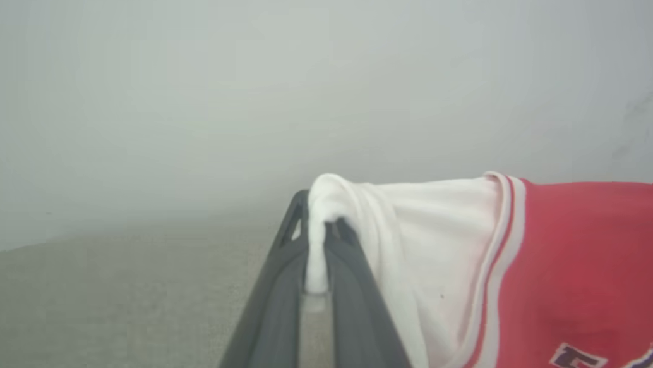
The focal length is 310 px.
Can you tell if pixel (496, 77) is more than 1.1 meters away from the camera? (yes/no)
Answer: No.
what is distance of pixel (564, 55) to the camera
Answer: 0.468 meters.
I want the one farther from the camera, pixel (209, 148) or pixel (156, 27).
Answer: Pixel (209, 148).
